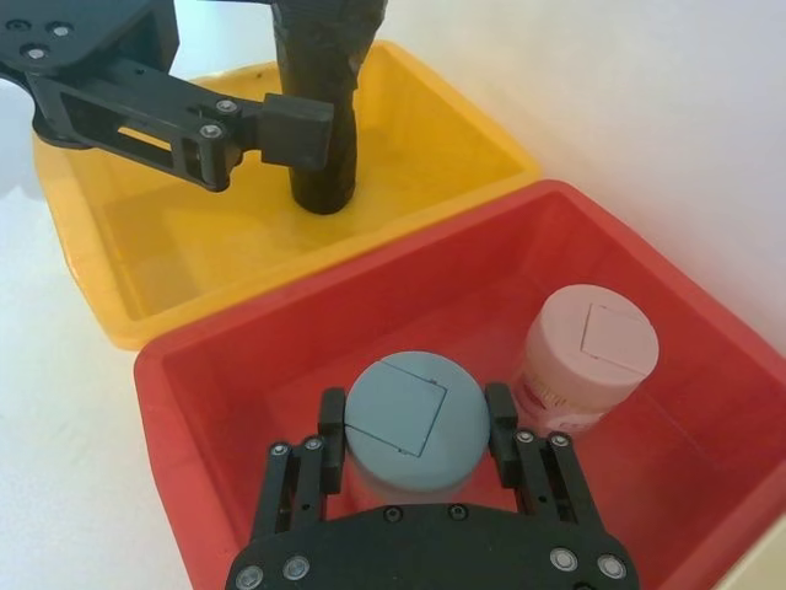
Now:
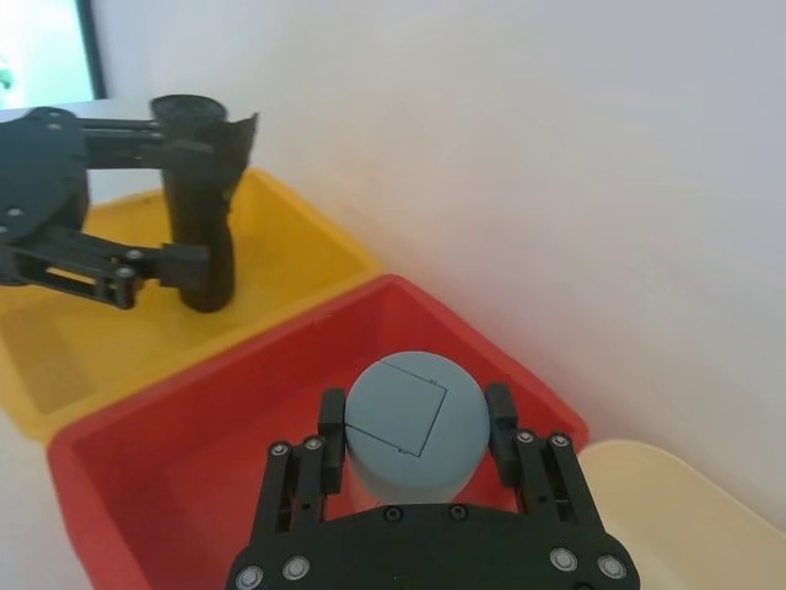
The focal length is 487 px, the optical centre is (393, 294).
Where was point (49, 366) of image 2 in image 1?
[156, 263]
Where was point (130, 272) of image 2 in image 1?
[219, 131]
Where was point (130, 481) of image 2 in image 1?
[231, 402]
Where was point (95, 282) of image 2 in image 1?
[173, 147]
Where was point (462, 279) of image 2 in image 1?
[650, 193]
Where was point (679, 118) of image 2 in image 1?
out of view
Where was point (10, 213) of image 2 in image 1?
[55, 32]
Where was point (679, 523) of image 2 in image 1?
out of view
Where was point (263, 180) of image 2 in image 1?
[396, 56]
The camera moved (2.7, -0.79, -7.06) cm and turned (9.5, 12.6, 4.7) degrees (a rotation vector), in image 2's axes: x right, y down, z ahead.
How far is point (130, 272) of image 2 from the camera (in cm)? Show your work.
In image 1: (219, 131)
Lens distortion: small
Corrected for the turn = (219, 131) rotated by (-9.5, -12.6, -4.7) degrees = (85, 224)
Parallax in y = 224 - 272 = -48 px
Pixels from centre = 224 - 294 = -70 px
Depth = (focal length * move down - pixels from centre * move ahead) / parallax = (487 * (-0.79) - (-70) * (-7.06)) / (-48) = (-384.73 - 494.2) / (-48) = -878.93 / (-48) = 18.3 cm
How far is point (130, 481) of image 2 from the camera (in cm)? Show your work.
In image 1: (231, 402)
Lens distortion: small
Corrected for the turn = (231, 402) rotated by (-9.5, -12.6, -4.7) degrees = (101, 529)
Parallax in y = 529 - 481 = 48 px
Pixels from centre = 529 - 294 = 235 px
Depth = (focal length * move down - pixels from centre * move ahead) / parallax = (487 * (-0.79) - 235 * (-7.06)) / 48 = (-384.73 - (-1659.1)) / 48 = 1274.37 / 48 = 26.5 cm
